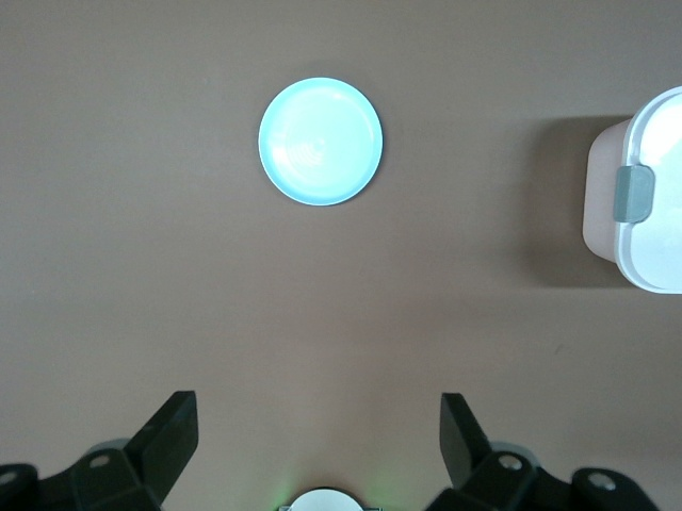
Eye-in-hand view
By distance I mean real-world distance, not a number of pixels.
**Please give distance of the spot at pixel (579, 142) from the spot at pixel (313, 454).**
663 mm.

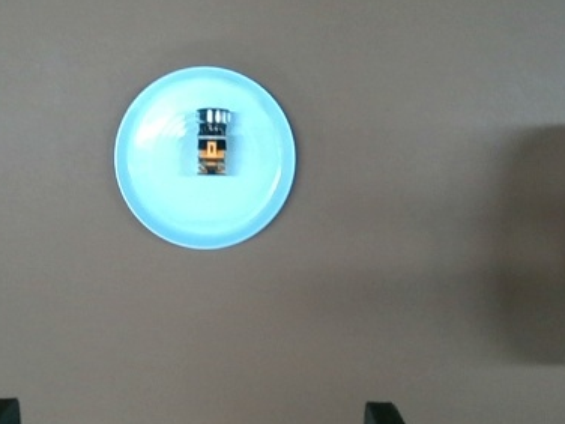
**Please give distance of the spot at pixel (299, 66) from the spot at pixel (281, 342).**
293 mm.

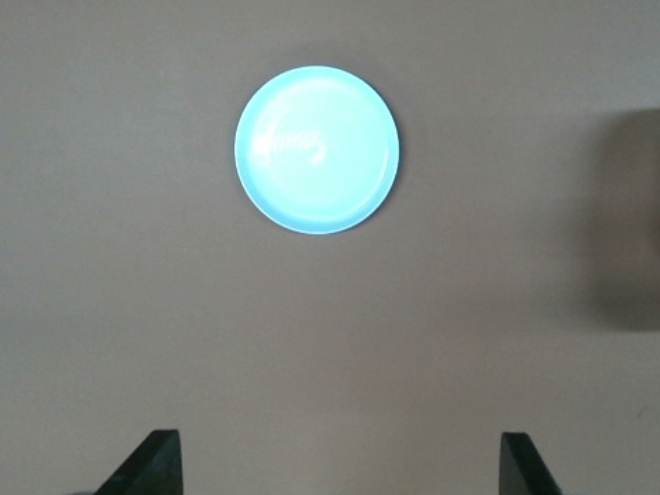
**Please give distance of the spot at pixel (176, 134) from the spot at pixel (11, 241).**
247 mm.

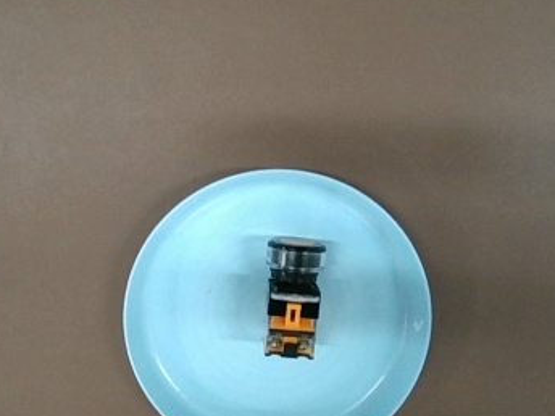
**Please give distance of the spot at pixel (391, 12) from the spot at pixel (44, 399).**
324 mm.

